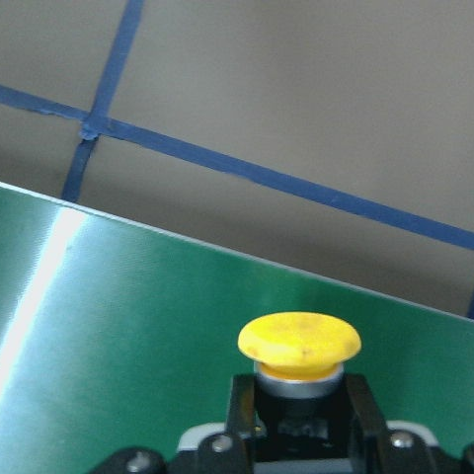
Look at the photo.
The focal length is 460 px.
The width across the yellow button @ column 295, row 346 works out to 0.039 m.
